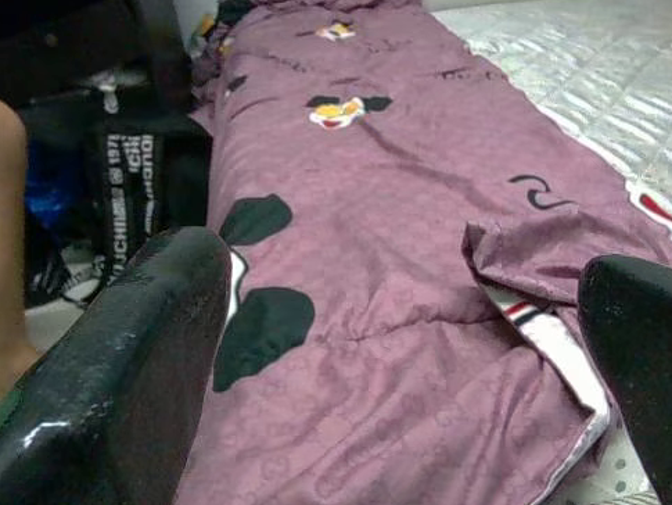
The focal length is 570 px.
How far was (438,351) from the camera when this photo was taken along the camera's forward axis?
382mm

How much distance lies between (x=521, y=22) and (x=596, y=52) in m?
0.291

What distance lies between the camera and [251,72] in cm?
101.2

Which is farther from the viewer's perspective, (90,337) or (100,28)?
(100,28)

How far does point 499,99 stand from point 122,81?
0.745 meters

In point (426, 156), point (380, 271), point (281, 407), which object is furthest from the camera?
point (426, 156)

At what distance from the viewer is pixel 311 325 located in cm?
42.5

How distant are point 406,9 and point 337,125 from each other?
676 millimetres

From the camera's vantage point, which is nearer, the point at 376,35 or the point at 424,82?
the point at 424,82

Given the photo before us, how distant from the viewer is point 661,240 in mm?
449

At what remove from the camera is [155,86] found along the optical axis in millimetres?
1138

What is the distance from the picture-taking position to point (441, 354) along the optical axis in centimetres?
37.8

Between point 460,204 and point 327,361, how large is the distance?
238mm

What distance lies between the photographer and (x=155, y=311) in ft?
0.234

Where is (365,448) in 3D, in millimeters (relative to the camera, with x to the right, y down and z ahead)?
(16, 107, 311)

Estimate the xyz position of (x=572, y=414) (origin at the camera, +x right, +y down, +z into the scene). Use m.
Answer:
(0.126, 0.086, 0.295)

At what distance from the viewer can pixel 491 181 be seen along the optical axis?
559mm

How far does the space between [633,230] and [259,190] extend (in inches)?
15.68

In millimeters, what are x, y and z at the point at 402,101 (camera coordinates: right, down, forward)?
(98, -222, 819)

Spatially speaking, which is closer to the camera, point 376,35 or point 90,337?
point 90,337

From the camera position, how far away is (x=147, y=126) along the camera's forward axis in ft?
3.624

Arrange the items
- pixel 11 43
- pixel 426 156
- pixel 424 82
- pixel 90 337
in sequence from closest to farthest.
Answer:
pixel 90 337
pixel 426 156
pixel 424 82
pixel 11 43

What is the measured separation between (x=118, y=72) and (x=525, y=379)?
105.0 cm
